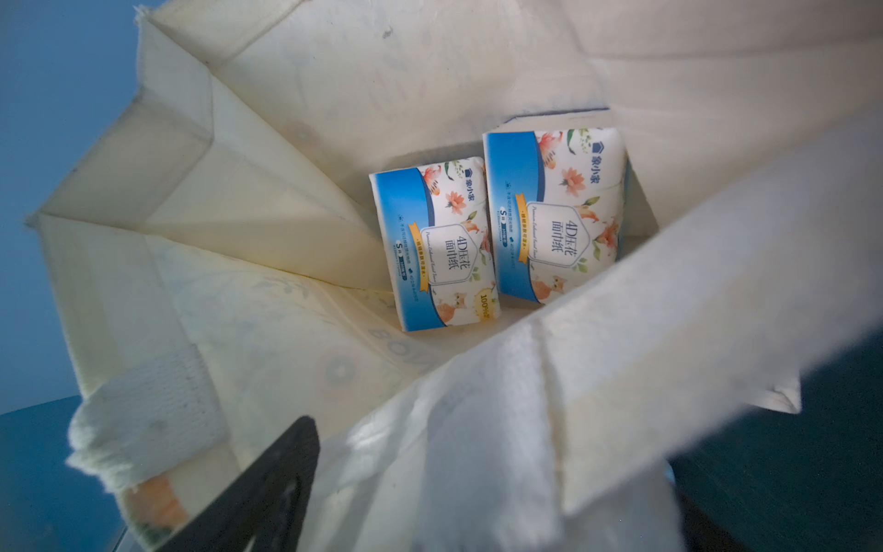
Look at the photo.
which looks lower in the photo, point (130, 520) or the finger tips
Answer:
In the photo, point (130, 520) appears lower than the finger tips.
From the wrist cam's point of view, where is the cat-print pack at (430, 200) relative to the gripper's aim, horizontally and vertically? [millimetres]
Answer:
I'd say 9 millimeters to the left and 27 millimeters up.
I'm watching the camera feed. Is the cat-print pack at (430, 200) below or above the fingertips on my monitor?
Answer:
The cat-print pack at (430, 200) appears above the fingertips in the picture.
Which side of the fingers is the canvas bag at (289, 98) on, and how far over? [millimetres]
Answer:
Should be 100 millimeters to the left.
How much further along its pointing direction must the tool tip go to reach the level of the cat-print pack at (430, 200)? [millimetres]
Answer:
The cat-print pack at (430, 200) is 153 millimeters ahead.
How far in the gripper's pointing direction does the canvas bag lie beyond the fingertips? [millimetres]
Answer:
Around 162 millimeters forward.
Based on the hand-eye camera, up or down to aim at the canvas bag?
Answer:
Should be up.
